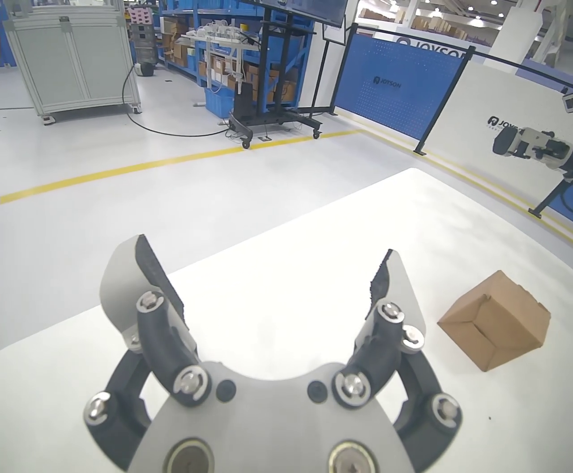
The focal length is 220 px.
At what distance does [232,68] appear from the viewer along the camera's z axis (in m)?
2.214

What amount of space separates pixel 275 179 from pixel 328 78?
7.889 ft

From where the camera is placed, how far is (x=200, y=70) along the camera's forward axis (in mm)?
3250

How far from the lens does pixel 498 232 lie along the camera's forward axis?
1.665 ft

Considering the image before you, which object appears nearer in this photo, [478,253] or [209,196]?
[478,253]

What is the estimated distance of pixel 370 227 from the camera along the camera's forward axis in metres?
0.425

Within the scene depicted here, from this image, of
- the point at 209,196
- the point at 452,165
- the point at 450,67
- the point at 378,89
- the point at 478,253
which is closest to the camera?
the point at 478,253

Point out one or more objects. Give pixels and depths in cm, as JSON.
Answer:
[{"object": "carton", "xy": [494, 321], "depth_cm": 23.3}, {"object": "blue panel", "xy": [399, 93], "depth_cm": 263.3}]

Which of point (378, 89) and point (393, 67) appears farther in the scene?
point (378, 89)

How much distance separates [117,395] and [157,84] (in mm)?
4544

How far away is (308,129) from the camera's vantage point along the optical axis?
2.715 m

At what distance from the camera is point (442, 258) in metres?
0.399

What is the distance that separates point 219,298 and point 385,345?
22.1 cm

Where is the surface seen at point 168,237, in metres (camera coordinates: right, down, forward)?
(-0.550, -0.016, 1.112)

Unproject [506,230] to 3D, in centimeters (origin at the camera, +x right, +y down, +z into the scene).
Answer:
(61.7, -2.7, 52.5)

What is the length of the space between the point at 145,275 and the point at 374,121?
375.0cm

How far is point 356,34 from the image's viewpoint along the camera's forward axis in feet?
8.886

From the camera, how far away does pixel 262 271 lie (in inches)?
11.99
